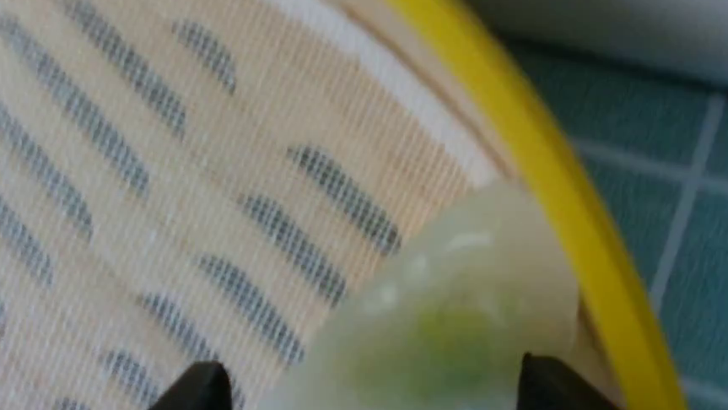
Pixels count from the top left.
Operator: Please report the distance between the lens and the spot at pixel column 74, row 56.
1) 10 centimeters 2) 16 centimeters
Robot: 2
Operator: Looking at this photo, what's the depth of the spot at pixel column 141, row 380?
1) 8 centimeters 2) 4 centimeters 3) 16 centimeters
Robot: 3
Operator: what depth is the spot at pixel column 151, row 63 at
1) 28 centimeters 2) 16 centimeters
Robot: 2
